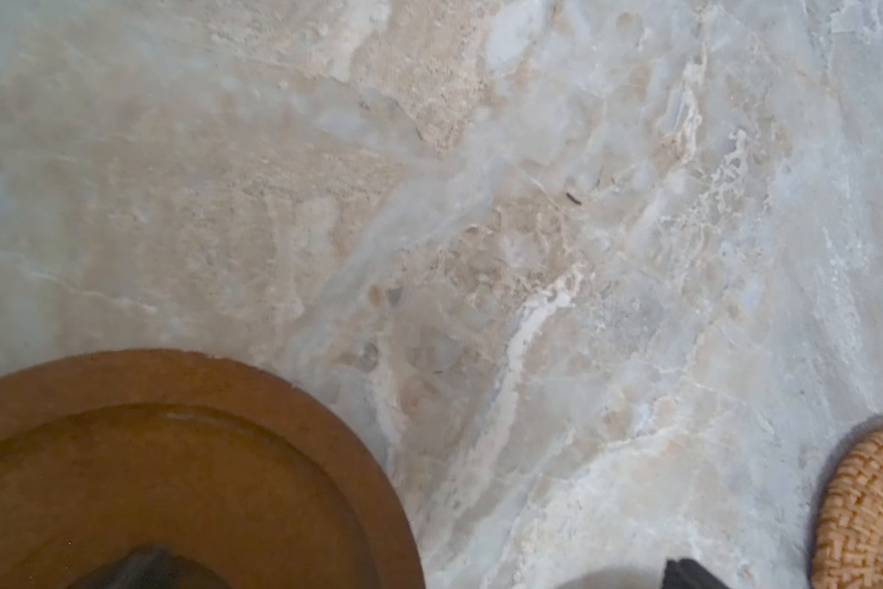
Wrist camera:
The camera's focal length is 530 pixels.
1. Is the brown disc seen at (x=97, y=454) right of the gripper or left of it?
left
